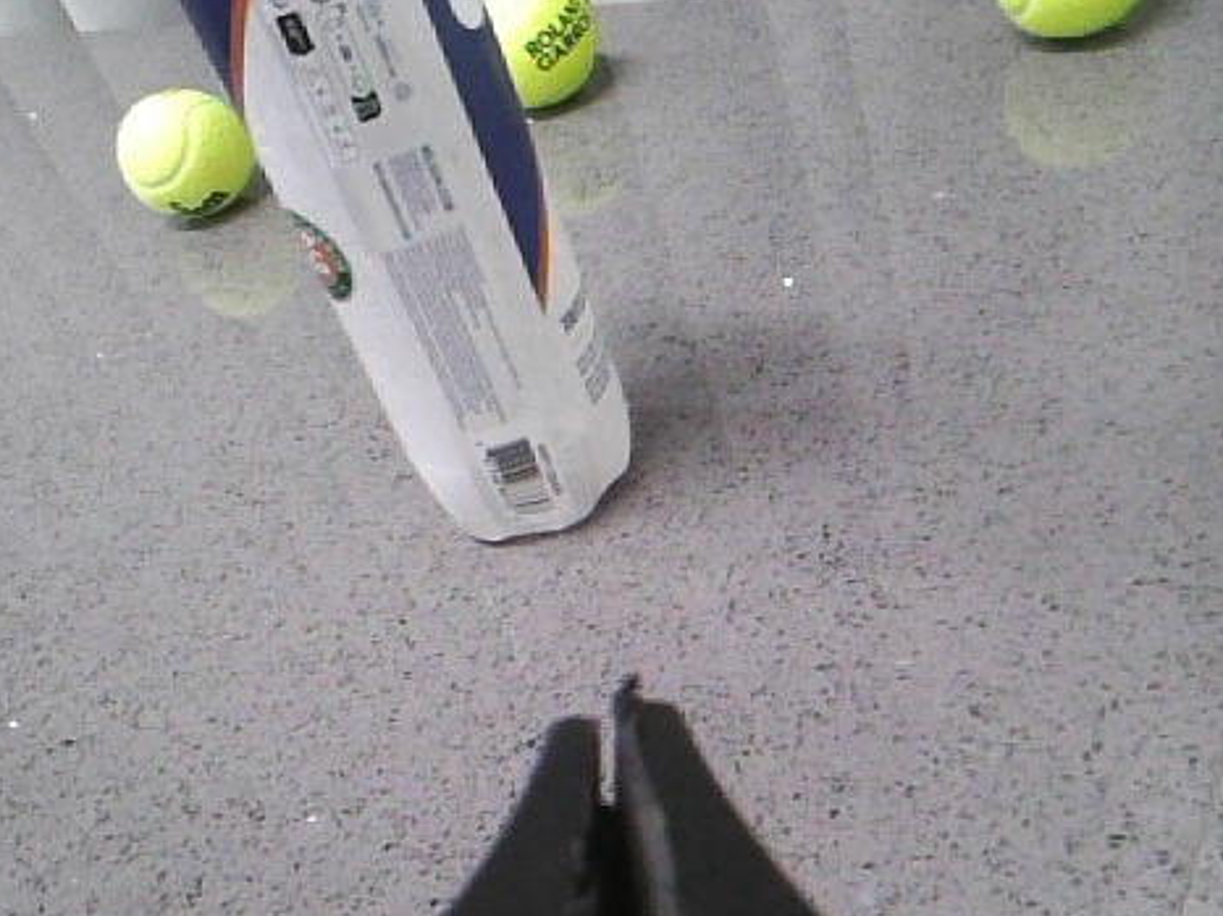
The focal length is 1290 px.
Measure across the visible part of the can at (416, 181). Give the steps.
Actual size ≈ 6.6 cm
Edge pixels: (303, 239), (528, 125)
Size in the image = √((528 − 303)² + (239 − 125)²) = 252 px
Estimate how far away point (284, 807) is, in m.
0.365
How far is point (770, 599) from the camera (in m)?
0.373
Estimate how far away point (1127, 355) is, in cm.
41.1
